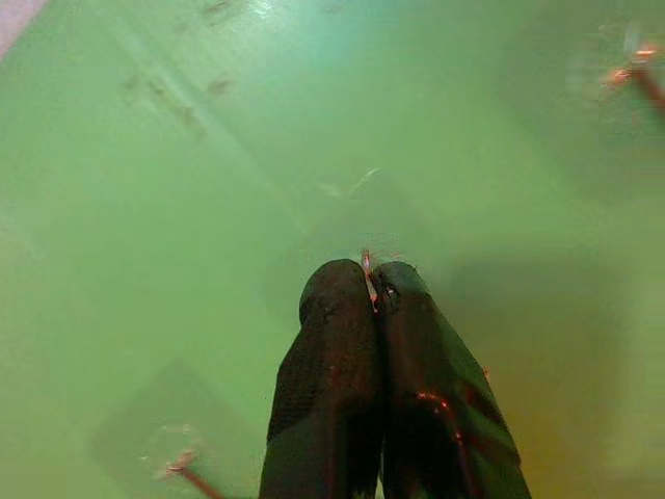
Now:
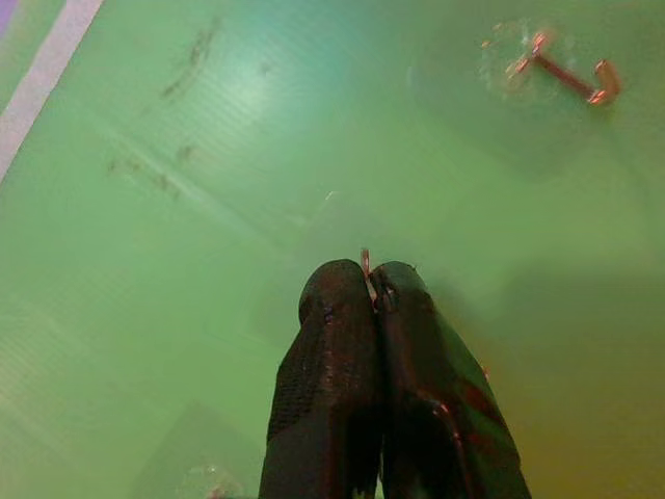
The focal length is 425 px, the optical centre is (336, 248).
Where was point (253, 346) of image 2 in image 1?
[255, 315]
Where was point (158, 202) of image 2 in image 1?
[177, 137]
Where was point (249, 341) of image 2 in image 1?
[252, 309]
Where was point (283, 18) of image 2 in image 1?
out of view
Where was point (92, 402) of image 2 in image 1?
[65, 339]
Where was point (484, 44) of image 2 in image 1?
[582, 42]
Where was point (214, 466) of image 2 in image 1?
[188, 426]
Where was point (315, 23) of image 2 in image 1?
out of view
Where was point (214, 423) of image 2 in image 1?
[197, 386]
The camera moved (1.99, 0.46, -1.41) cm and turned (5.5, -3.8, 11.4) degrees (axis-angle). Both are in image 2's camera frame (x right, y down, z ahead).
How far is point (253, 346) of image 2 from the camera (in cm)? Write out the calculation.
In image 1: (255, 315)
Lens distortion: small
Corrected for the turn = (255, 315) rotated by (-5.5, 3.8, -11.4) degrees = (301, 369)
Shift in x = 301 - 253 = 48 px
Pixels from centre = 301 - 336 = -35 px
Depth = (focal length × move right - pixels from centre × move ahead) / shift = (425 × 1.99 - (-35) × (-1.41)) / 48 = (845.75 - 49.35) / 48 = 796.4 / 48 = 16.6 cm
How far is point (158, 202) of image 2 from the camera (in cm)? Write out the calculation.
In image 1: (177, 137)
Lens distortion: small
Corrected for the turn = (177, 137) rotated by (-5.5, 3.8, -11.4) degrees = (197, 211)
Shift in x = 197 - 158 = 39 px
Pixels from centre = 197 - 336 = -139 px
Depth = (focal length × move right - pixels from centre × move ahead) / shift = (425 × 1.99 - (-139) × (-1.41)) / 39 = (845.75 - 195.99) / 39 = 649.76 / 39 = 16.7 cm
